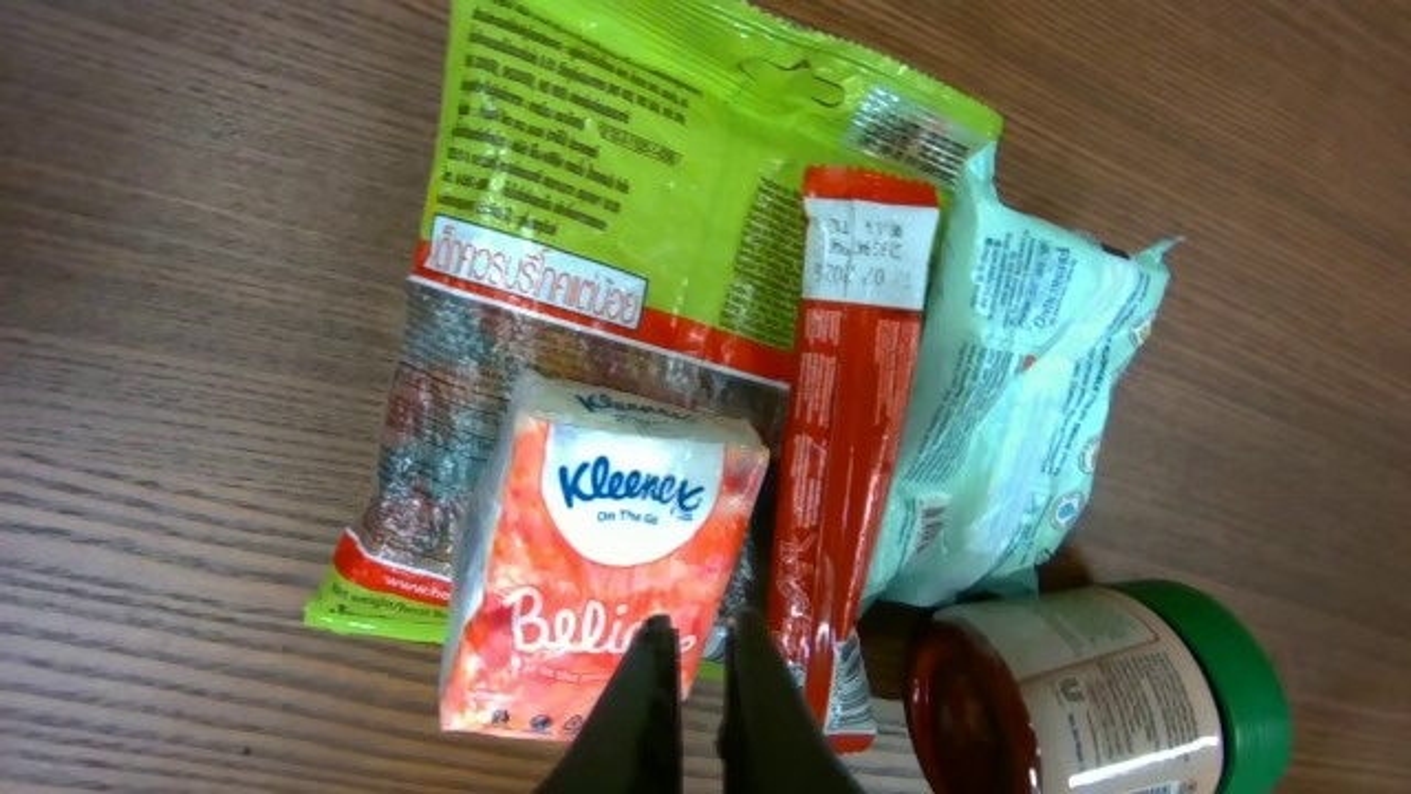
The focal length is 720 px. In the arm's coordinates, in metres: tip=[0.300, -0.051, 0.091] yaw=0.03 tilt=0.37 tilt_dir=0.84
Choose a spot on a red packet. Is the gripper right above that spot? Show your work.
Red packet: pixel (874, 210)
Going straight down, the gripper lands at: (640, 528)
Offset right in the picture ≈ 0.062 m
Offset up in the picture ≈ 0.063 m
Picture right, in the arm's axes = (cos(yaw), sin(yaw)) = (cos(0.03), sin(0.03)) = (1.000, 0.030)
Picture up, in the arm's axes = (-sin(yaw), cos(yaw)) = (-0.030, 1.000)
Move = offset right × picture right + offset up × picture up = 0.062 × (1.000, 0.030) + 0.063 × (-0.030, 1.000) = (0.060, 0.065) m
New position = tip + move = (0.300, -0.051) + (0.060, 0.065) = (0.360, 0.014) m
Distance to move = √(0.060² + 0.065²) = 0.088 m
Lined up (within 0.02 m)? 0.088 ≥ 0.02, so no
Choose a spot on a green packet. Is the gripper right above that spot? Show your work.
Green packet: pixel (1041, 307)
Going straight down, the gripper lands at: (640, 528)
Offset right in the picture ≈ 0.104 m
Offset up in the picture ≈ 0.041 m
Picture right, in the arm's axes = (cos(yaw), sin(yaw)) = (cos(0.03), sin(0.03)) = (1.000, 0.030)
Picture up, in the arm's axes = (-sin(yaw), cos(yaw)) = (-0.030, 1.000)
Move = offset right × picture right + offset up × picture up = 0.104 × (1.000, 0.030) + 0.041 × (-0.030, 1.000) = (0.103, 0.044) m
New position = tip + move = (0.300, -0.051) + (0.103, 0.044) = (0.403, -0.007) m
Distance to move = √(0.103² + 0.044²) = 0.112 m
Lined up (within 0.02 m)? 0.112 ≥ 0.02, so no
